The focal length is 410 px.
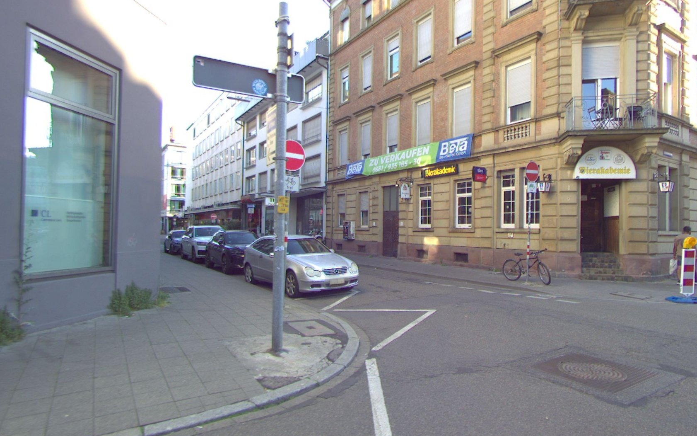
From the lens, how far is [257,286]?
399 inches

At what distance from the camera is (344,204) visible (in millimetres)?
25163

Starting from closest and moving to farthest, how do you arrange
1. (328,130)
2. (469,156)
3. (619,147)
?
(619,147) < (469,156) < (328,130)

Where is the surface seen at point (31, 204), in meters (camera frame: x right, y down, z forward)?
(-4.33, -0.17, 5.71)

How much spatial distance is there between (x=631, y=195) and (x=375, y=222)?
12.1 m

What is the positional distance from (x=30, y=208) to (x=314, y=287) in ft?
18.0

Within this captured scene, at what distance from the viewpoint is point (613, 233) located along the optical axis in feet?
44.1

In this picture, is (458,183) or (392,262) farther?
(458,183)

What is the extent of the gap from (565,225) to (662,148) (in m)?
4.35

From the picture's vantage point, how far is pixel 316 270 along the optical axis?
9591 millimetres

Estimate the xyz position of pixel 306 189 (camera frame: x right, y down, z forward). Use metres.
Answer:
(-3.00, -1.97, 29.55)

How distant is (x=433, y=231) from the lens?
18.4m

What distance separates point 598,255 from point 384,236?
10677 millimetres

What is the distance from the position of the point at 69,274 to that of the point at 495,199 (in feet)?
44.9

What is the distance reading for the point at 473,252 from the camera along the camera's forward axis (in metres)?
16.3

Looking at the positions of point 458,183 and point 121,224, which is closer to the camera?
point 121,224

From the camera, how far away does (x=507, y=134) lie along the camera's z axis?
592 inches

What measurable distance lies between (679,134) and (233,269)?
54.8 feet

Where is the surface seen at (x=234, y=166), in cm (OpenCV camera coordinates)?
(-1246, -539, 4524)

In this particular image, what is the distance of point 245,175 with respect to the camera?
4256 cm

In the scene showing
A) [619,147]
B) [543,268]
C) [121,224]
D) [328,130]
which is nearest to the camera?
[121,224]

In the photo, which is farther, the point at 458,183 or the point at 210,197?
the point at 210,197

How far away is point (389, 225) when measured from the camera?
21.7 metres
